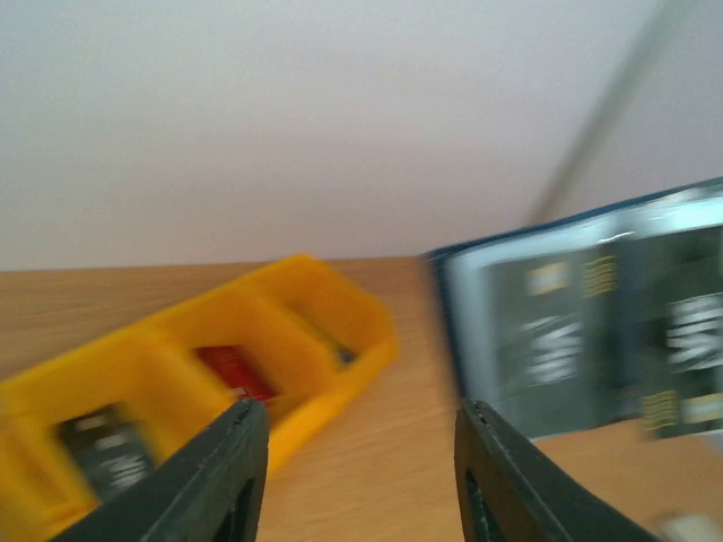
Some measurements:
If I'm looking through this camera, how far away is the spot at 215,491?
6.8 centimetres.

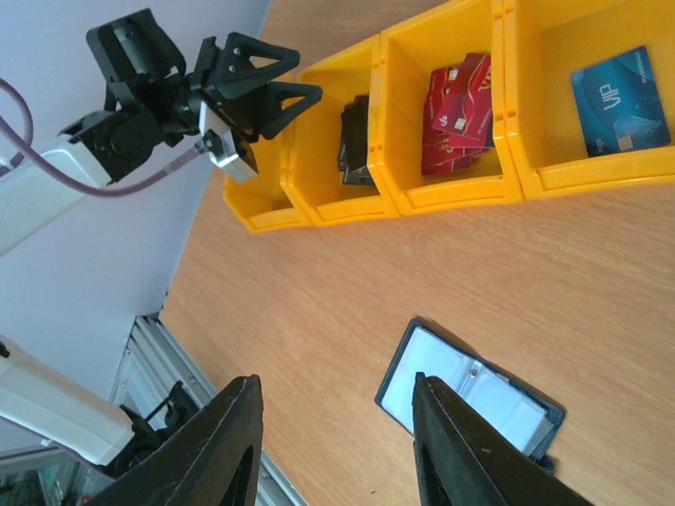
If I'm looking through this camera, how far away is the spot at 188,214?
81.6 centimetres.

